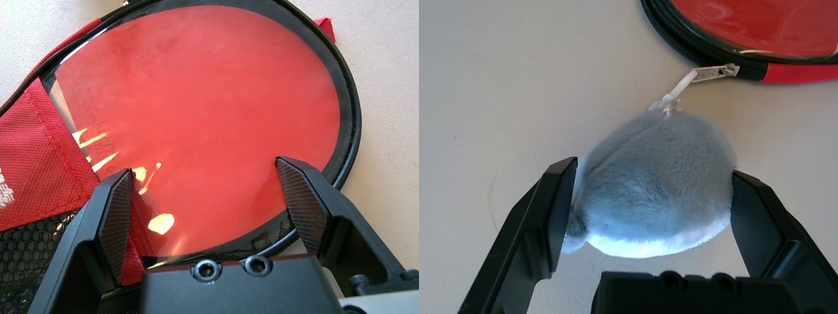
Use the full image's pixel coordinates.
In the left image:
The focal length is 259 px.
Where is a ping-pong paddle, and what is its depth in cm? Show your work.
Location: (196, 124)
Endpoints: (99, 177), (313, 53)
Size in pixels = sqrt((313 - 99)^2 + (177 - 53)^2) = 247 px
Real size ≈ 13.7 cm
Distance from the camera = focal length * real size / size in pixels = 259 * 13.7 / 247 = 14.4 cm
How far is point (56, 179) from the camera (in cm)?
12.5
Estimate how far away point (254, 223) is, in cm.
11.9
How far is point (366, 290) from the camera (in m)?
0.060
